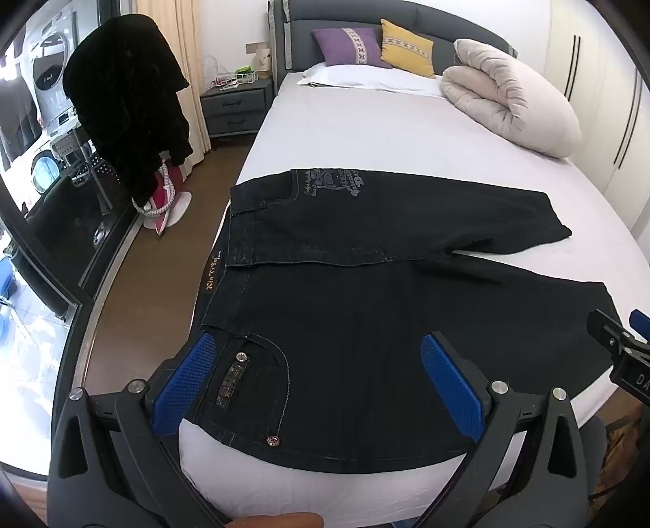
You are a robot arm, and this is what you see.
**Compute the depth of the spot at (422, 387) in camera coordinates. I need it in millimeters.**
228 mm

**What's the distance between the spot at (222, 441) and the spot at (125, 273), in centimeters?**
140.7 cm

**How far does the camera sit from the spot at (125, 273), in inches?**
44.3 in

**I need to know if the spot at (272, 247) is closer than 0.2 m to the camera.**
No

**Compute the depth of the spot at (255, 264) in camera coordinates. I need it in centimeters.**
33.3 cm

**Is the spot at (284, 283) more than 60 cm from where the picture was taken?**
No

